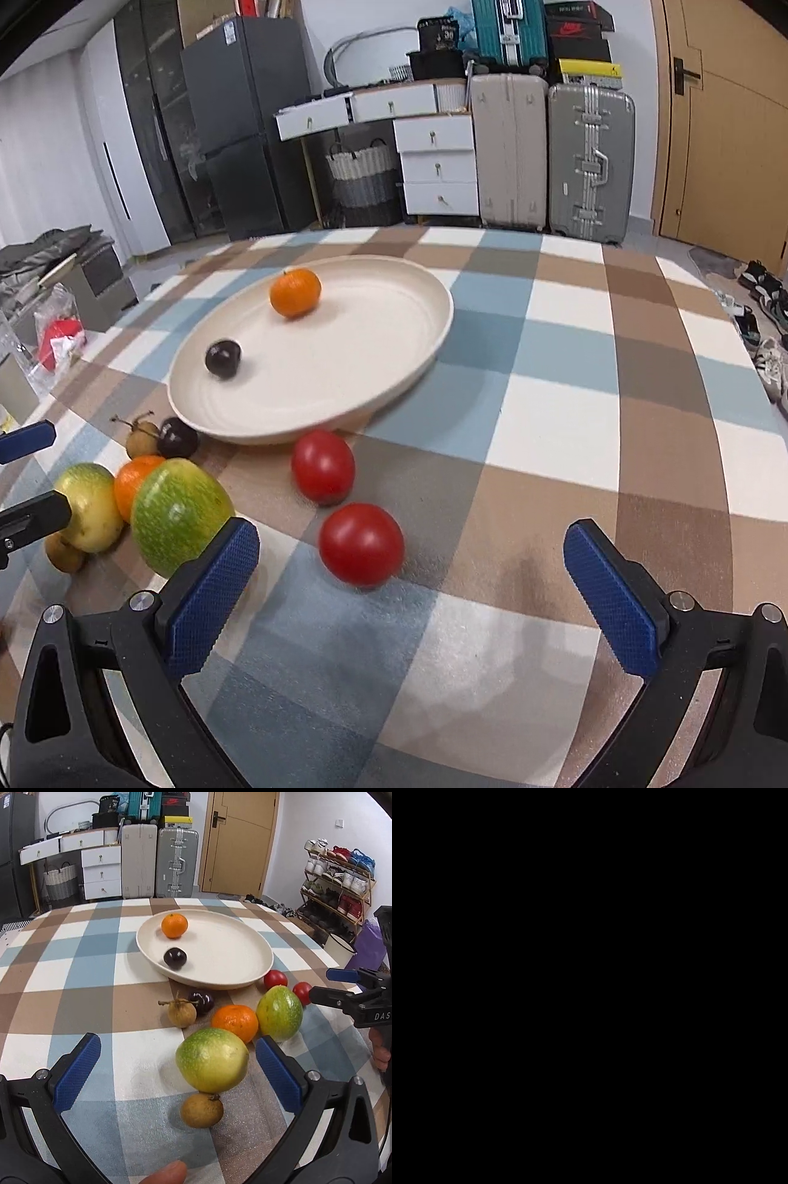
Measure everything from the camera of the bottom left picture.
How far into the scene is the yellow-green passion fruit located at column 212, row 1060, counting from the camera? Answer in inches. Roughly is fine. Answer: 5
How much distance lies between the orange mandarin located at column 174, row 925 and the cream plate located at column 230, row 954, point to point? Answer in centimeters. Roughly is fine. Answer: 11
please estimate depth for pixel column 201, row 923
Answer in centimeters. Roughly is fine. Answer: 36
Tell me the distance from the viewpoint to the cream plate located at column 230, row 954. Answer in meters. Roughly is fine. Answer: 0.31
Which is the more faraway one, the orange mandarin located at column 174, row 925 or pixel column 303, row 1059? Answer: orange mandarin located at column 174, row 925
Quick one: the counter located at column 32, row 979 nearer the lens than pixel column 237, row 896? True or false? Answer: true
